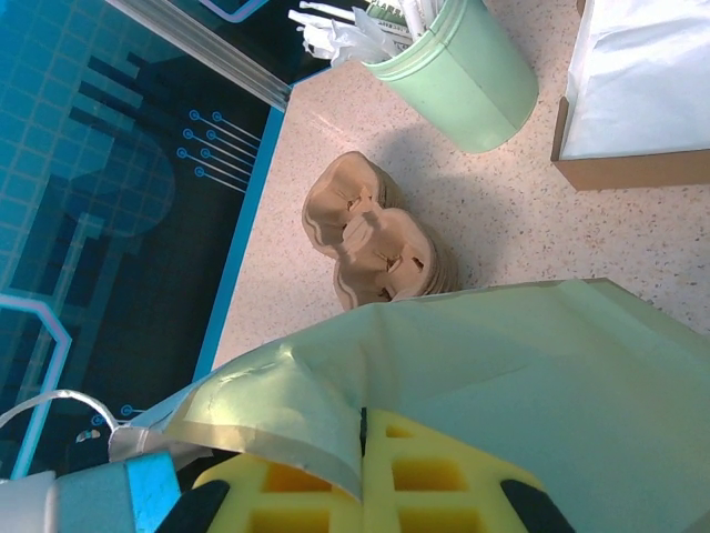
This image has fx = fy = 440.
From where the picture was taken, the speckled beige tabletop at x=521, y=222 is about 40 centimeters away.
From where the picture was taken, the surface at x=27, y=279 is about 62 centimeters away.
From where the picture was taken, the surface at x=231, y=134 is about 82 centimeters away.
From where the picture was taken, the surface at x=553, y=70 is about 43 centimeters away.
